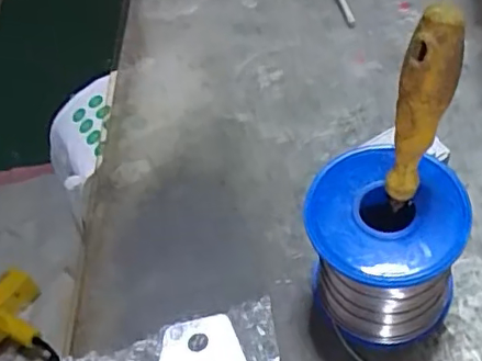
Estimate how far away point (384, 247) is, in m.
0.24
